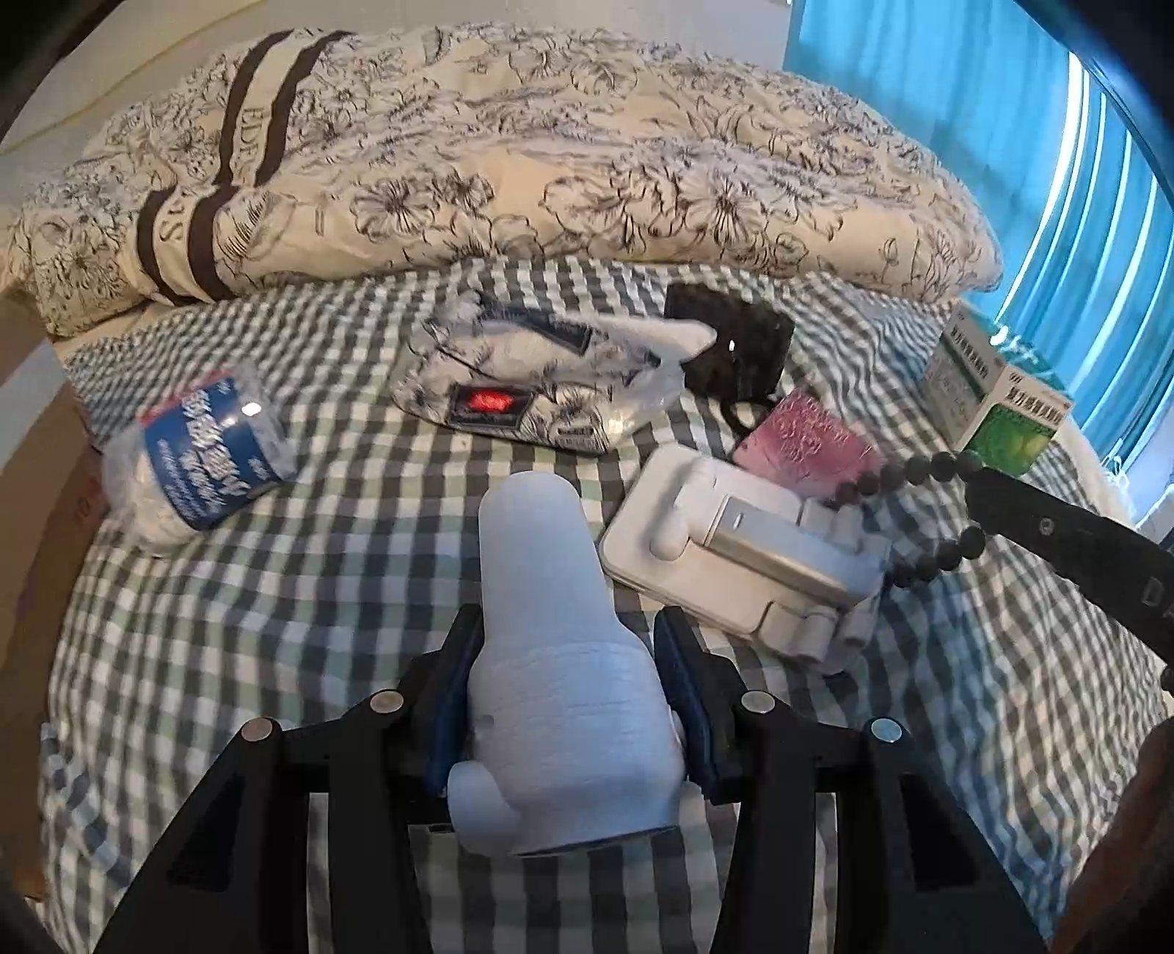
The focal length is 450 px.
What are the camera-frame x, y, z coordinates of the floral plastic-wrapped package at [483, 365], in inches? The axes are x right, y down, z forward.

(-1.5, -2.3, 7.4)

